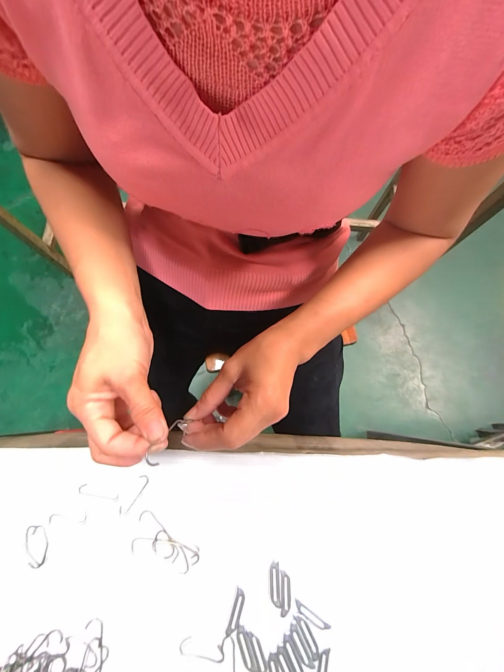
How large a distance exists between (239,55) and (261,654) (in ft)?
1.51

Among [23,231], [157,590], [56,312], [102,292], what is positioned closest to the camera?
[102,292]

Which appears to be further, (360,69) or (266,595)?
(266,595)

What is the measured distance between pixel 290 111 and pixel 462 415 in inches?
50.38

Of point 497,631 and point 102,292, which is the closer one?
point 102,292

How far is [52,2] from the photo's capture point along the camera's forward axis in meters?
0.13

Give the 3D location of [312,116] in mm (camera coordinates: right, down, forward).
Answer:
(33, -122, 152)

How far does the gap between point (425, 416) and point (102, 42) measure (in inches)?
50.15

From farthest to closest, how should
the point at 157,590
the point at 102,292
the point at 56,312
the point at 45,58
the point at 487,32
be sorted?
the point at 56,312 > the point at 157,590 > the point at 102,292 > the point at 45,58 > the point at 487,32

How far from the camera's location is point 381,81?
13.7cm

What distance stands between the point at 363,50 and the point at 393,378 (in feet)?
3.78

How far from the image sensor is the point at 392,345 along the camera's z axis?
116.5 centimetres

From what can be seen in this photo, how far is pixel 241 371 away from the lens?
23.6cm

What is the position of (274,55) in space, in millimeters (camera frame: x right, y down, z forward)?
(11, -137, 134)

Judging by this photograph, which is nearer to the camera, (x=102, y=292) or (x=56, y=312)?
(x=102, y=292)

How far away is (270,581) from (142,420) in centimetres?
22.4

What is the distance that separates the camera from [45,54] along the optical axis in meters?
0.15

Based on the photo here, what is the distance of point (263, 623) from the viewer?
0.882 ft

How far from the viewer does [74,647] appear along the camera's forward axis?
26.2 cm

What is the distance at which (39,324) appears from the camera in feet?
3.74

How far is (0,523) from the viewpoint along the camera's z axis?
11.33 inches

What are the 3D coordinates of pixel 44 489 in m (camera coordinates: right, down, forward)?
(-0.225, 0.166, 0.297)

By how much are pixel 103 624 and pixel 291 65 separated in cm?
46.4
